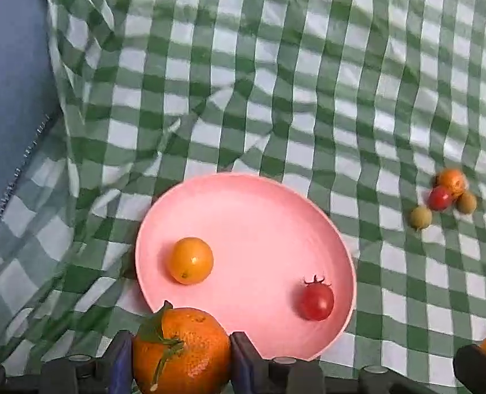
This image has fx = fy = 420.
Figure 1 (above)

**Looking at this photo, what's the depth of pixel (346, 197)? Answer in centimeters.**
approx. 47.7 centimeters

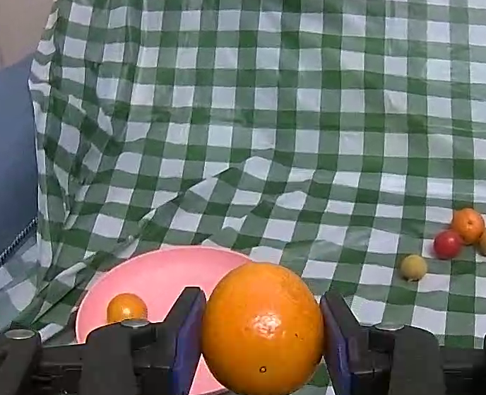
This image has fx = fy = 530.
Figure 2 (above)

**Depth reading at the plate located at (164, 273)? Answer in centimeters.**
approx. 54.2 centimeters

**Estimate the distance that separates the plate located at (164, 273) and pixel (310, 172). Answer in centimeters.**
approx. 26.3 centimeters

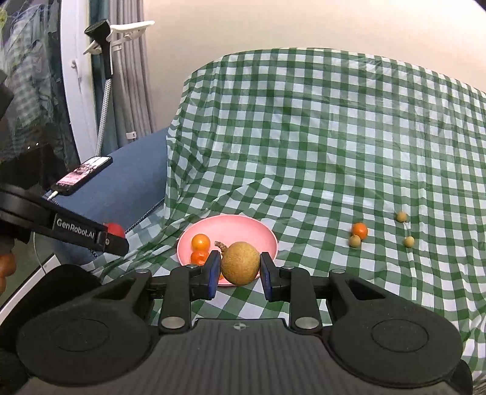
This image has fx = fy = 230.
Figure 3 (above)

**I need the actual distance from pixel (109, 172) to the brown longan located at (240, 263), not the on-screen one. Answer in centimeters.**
approx. 44.5 centimeters

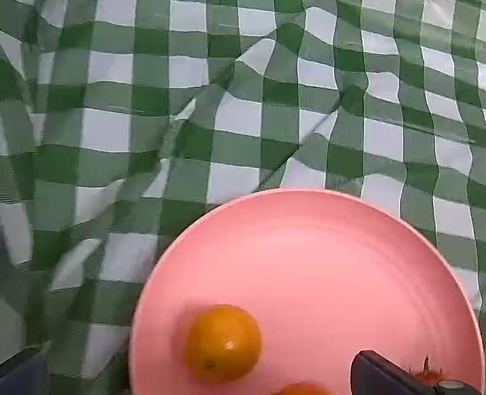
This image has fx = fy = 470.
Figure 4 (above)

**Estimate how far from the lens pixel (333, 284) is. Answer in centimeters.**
approx. 26.7 centimeters

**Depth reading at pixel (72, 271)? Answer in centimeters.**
approx. 23.5 centimeters

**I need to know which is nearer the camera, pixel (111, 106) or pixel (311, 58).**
pixel (111, 106)

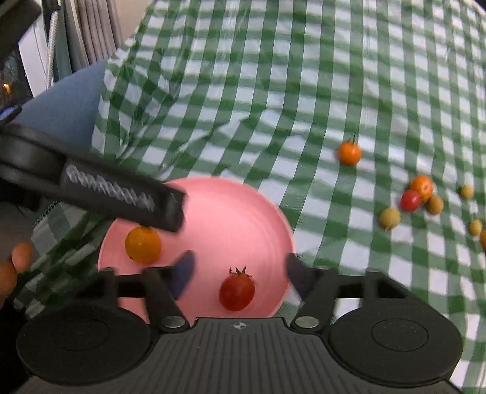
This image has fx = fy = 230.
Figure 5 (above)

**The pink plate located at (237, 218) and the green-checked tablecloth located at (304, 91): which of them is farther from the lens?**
the green-checked tablecloth

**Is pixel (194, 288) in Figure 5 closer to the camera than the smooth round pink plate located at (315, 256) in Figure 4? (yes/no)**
yes

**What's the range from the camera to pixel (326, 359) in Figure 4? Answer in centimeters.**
approx. 24.4 centimeters

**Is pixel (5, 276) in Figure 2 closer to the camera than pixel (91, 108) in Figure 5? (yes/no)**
no

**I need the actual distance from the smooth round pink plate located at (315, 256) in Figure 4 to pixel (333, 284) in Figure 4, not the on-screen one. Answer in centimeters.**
approx. 2.0 centimeters

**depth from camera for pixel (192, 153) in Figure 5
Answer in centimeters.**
approx. 33.9 centimeters

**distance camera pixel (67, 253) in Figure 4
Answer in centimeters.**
approx. 23.9 centimeters

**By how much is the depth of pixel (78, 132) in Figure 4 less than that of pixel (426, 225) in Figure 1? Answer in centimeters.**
17.1 centimeters

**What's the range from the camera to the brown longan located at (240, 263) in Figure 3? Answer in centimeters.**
approx. 13.3 centimeters

